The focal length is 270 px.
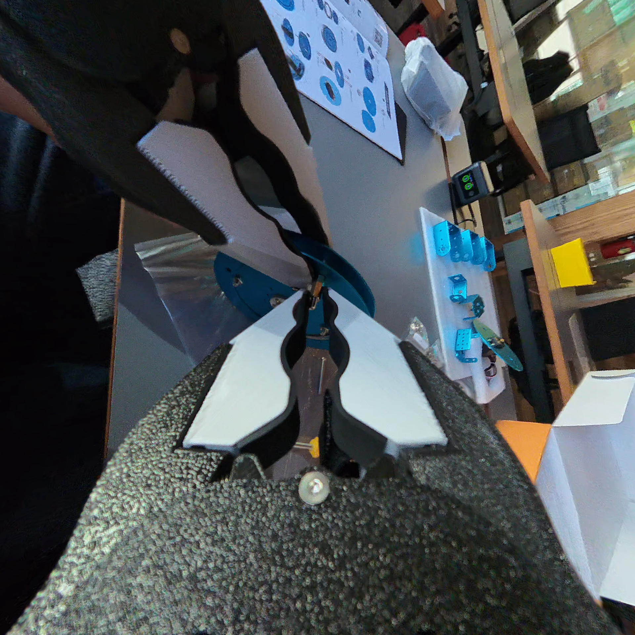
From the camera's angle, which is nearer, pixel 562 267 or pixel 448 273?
pixel 448 273

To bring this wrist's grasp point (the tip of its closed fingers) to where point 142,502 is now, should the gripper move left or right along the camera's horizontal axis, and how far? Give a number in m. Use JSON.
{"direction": "left", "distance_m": 0.034}

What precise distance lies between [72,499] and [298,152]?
1.229 ft

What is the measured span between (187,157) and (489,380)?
1.993 ft

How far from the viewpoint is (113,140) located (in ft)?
0.26

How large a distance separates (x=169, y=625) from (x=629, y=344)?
8.522 ft

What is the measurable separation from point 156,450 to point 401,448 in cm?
5.7

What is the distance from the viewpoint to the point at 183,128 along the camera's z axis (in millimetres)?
93

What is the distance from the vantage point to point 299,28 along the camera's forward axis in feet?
1.16

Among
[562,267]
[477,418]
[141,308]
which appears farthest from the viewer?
[562,267]

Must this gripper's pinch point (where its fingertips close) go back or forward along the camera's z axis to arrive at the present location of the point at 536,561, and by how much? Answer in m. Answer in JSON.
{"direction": "back", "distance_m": 0.107}

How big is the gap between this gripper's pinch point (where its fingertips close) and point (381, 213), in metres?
0.31

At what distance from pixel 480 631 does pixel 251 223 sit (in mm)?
125

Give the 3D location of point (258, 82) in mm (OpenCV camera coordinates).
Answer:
(-24, -96, 109)

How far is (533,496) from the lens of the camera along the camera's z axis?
0.05 m

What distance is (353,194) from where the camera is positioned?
37.0 centimetres

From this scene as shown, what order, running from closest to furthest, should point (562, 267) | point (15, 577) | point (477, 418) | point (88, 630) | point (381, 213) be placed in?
point (88, 630) → point (477, 418) → point (15, 577) → point (381, 213) → point (562, 267)

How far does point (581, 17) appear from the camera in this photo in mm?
3275

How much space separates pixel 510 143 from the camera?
147.0 centimetres

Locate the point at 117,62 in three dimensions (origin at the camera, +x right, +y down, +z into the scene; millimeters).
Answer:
(-57, -73, 76)

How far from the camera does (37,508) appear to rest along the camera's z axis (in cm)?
24.0

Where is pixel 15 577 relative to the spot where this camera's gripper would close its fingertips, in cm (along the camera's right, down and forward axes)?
(-27.2, 25.0, 8.8)

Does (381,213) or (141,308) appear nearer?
(141,308)

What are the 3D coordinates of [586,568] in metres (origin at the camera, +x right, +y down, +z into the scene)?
(0.485, 0.452, 0.480)

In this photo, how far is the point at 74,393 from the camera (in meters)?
0.27

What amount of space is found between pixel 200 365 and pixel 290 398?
0.107ft
